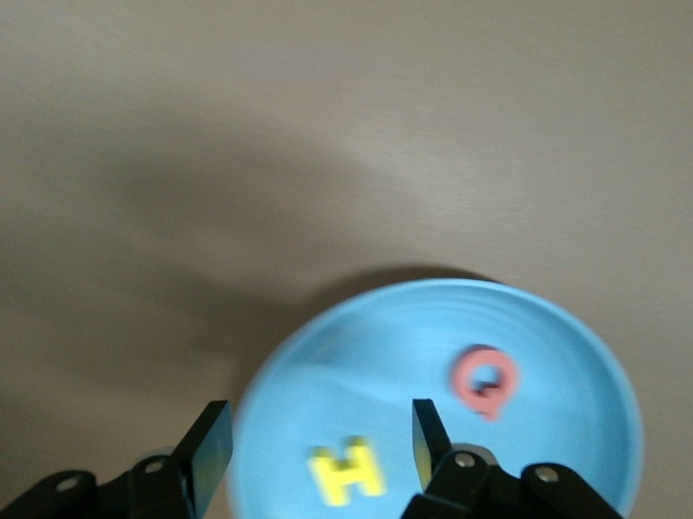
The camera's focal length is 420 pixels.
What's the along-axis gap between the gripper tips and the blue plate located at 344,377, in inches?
Approximately 1.8 in.
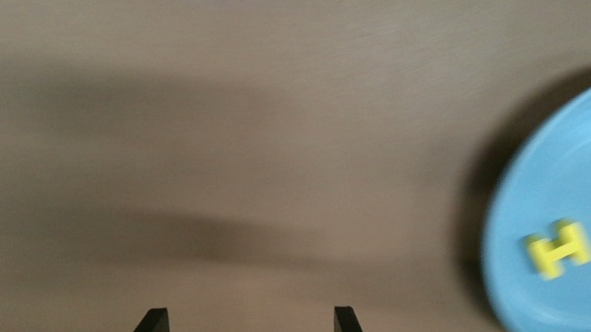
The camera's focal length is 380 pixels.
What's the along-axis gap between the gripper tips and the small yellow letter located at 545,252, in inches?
Approximately 2.9 in.
